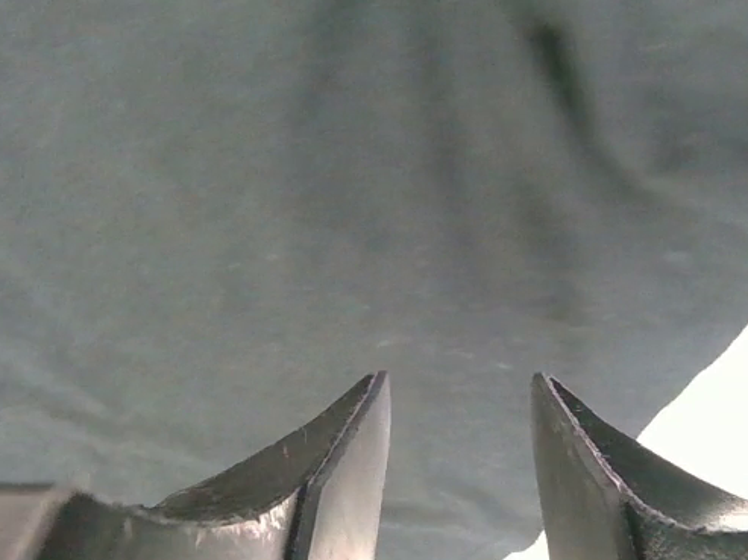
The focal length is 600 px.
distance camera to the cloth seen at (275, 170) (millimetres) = 159
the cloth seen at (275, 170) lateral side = left
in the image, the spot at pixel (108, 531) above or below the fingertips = below
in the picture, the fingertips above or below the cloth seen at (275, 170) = below
